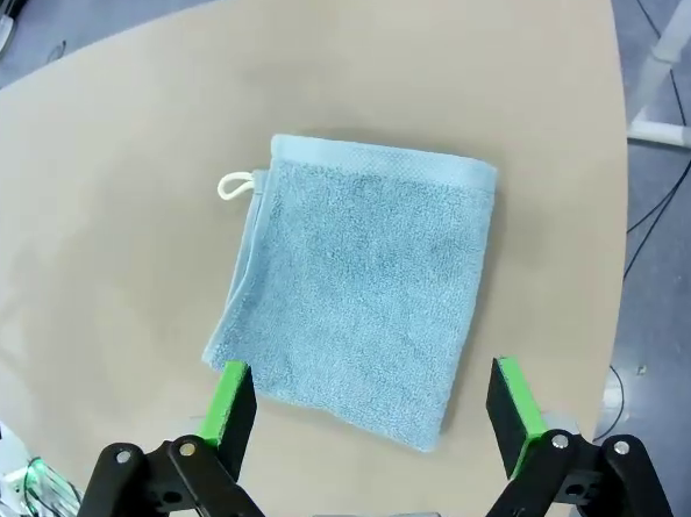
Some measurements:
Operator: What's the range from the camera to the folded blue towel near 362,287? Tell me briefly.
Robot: Approximately 27.3cm.
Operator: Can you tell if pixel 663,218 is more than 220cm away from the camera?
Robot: no
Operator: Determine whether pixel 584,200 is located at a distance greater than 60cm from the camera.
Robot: no
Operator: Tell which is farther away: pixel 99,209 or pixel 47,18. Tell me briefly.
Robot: Probably pixel 47,18.
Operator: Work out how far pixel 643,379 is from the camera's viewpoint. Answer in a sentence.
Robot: The camera is 91.7cm from pixel 643,379.
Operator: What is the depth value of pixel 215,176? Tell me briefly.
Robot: About 35.3cm from the camera.
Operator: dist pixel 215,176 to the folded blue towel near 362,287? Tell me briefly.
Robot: Roughly 17.4cm.
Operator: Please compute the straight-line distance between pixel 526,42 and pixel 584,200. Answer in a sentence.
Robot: I get 12.7cm.
